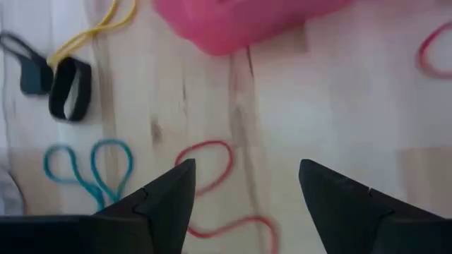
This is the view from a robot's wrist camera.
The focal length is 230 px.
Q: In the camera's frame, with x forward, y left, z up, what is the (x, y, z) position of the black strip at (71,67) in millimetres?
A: (192, 133, 53)
